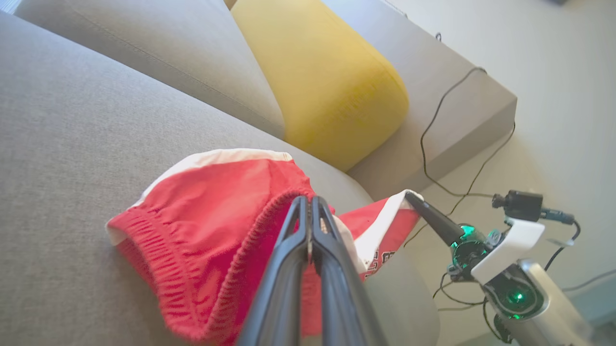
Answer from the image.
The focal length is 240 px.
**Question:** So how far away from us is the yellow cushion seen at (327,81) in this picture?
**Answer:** Approximately 73.0 cm.

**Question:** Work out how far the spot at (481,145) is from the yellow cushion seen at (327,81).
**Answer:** approx 63.2 cm

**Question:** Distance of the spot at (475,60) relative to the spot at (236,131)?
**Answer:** Looks like 118.2 cm.

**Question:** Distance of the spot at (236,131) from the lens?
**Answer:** It's about 36.8 cm away.

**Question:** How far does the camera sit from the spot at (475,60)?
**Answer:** Depth: 102.6 cm.

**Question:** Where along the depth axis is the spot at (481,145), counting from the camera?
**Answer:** Around 87.3 cm.

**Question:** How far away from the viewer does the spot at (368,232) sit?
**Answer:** 25.6 cm from the camera.

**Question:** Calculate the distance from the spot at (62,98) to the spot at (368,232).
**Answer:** Roughly 30.6 cm.

